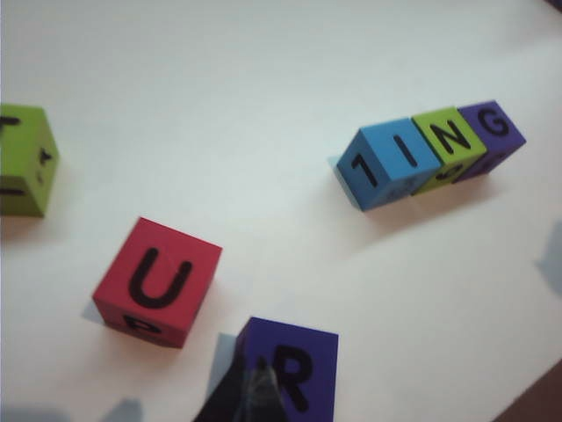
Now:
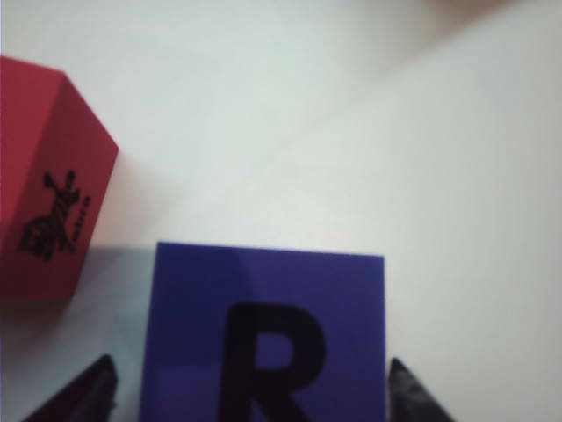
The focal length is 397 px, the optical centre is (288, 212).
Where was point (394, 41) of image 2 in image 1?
[353, 238]
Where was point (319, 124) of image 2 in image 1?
[313, 275]
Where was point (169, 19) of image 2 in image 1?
[245, 217]
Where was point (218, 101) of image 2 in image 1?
[264, 258]
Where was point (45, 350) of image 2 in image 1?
[166, 376]
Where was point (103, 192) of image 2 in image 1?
[205, 298]
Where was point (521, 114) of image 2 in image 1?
[418, 283]
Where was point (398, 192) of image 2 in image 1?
[351, 316]
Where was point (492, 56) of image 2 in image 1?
[403, 251]
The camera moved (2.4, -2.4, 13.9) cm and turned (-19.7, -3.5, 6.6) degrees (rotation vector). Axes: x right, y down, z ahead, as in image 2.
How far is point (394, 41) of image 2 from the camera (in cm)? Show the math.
Match in image 1: (353, 238)
Lens distortion: small
Corrected for the turn = (353, 238) rotated by (19.7, 3.5, -6.6) degrees = (376, 88)
Parallax in y = 88 − 41 = 47 px
Pixels from centre = 88 − 212 = -124 px
Depth = (focal length × move down − pixels from centre × move ahead) / parallax = (397 × (-2.4) − (-124) × 13.9) / 47 = (-952.8 − (-1723.6)) / 47 = 770.8 / 47 = 16.4 cm
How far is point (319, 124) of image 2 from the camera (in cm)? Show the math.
Match in image 1: (313, 275)
Lens distortion: small
Corrected for the turn = (313, 275) rotated by (19.7, 3.5, -6.6) degrees = (337, 133)
Parallax in x = 337 − 319 = 18 px
Pixels from centre = 337 − 288 = 49 px
Depth = (focal length × move right − pixels from centre × move ahead) / parallax = (397 × 2.4 − 49 × 13.9) / 18 = (952.8 − 681.1) / 18 = 271.7 / 18 = 15.1 cm
